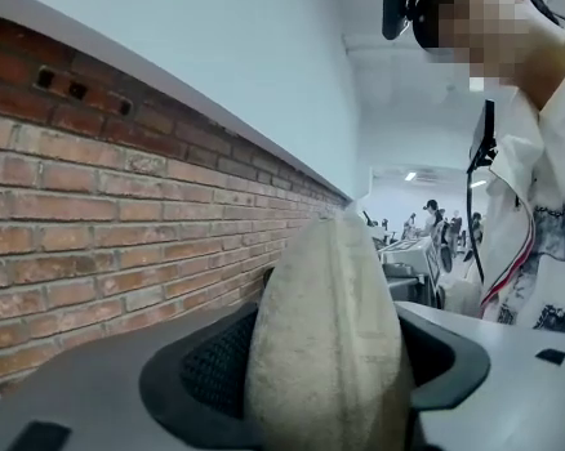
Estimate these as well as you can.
Comparing pixel (357, 197) and pixel (234, 245), the smaller distance from the camera belongs to pixel (234, 245).
Pixel (258, 227) lies at a distance from pixel (327, 182) of about 27.9 inches.
Along the camera's viewing axis, pixel (327, 182) is 54.4 inches out.
The distance between the camera and pixel (258, 227) comes out to 36.6 inches.
The distance between the camera and pixel (139, 251) comes out to 18.2 inches.
In the real scene, pixel (218, 89) and pixel (357, 197) are separated by 96.1 inches, point to point.
